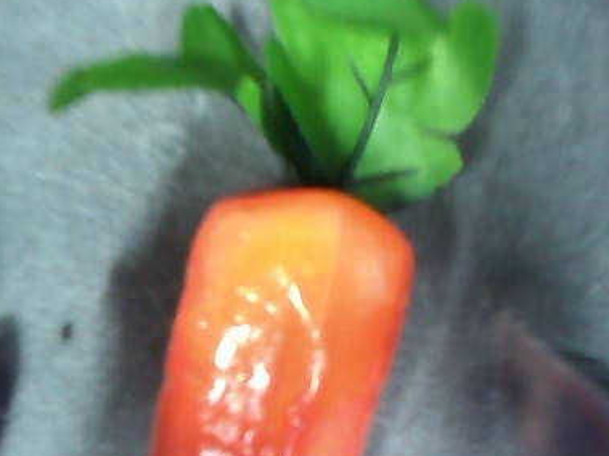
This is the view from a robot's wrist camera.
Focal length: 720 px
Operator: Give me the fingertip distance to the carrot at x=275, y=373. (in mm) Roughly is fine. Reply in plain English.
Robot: It's 22 millimetres.
